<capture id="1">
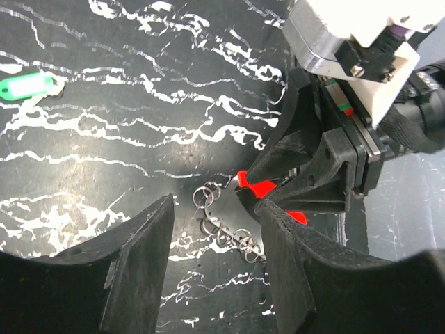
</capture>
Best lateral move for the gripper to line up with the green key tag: left.
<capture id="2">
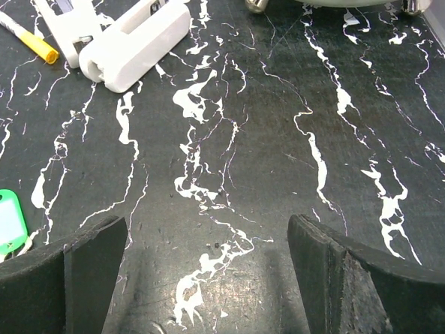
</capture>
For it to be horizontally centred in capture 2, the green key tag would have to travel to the right.
